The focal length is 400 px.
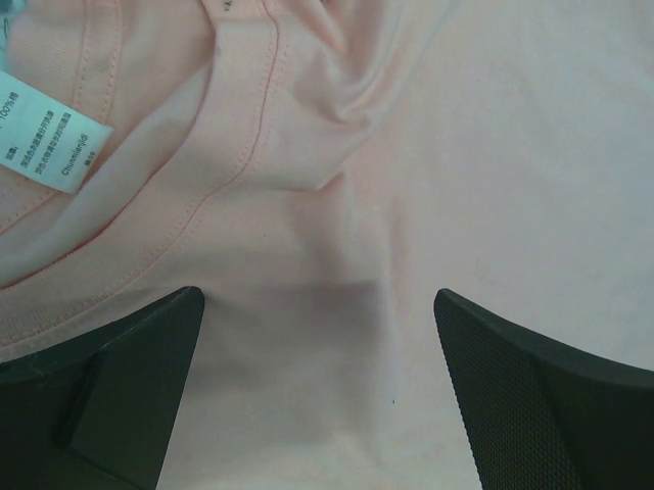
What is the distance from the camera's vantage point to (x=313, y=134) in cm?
16.0

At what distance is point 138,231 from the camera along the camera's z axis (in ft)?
0.457

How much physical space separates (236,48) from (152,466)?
13.9 centimetres

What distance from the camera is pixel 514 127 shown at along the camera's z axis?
204 millimetres

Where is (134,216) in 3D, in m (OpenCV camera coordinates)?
(-0.064, -0.011, 0.139)

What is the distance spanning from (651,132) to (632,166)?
0.090 ft

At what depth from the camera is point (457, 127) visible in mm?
191

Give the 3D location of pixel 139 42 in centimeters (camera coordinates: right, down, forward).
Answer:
(-6.3, -7.2, 13.9)

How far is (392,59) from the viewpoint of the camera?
176mm

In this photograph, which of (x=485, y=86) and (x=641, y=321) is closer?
(x=485, y=86)

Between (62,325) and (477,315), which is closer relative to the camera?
(477,315)

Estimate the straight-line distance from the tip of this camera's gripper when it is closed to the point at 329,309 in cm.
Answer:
2.7

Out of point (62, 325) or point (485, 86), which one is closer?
point (62, 325)

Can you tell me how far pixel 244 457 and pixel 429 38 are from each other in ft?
0.661

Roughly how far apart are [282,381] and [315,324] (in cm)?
2.8

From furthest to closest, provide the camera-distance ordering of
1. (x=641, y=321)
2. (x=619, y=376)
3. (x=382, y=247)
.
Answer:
(x=641, y=321) → (x=382, y=247) → (x=619, y=376)

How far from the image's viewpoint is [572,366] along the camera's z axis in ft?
0.250

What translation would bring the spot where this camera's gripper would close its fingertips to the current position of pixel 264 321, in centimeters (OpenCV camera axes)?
(-2.1, 1.2, 1.5)

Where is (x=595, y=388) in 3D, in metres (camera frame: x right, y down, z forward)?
(0.043, 0.022, 0.062)

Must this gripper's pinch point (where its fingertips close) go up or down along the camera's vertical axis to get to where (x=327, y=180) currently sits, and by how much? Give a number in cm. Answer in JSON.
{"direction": "up", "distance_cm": 4.7}

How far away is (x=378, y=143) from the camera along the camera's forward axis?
0.579 ft

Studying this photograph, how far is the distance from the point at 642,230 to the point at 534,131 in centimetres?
11.0

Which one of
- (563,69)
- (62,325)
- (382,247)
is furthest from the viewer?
(563,69)

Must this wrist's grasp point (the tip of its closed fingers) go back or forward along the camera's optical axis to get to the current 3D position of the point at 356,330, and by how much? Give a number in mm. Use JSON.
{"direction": "forward", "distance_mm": 31}

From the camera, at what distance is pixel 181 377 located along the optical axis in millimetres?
130

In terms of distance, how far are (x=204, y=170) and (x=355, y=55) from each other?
8.2cm

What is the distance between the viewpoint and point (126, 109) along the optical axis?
139 millimetres
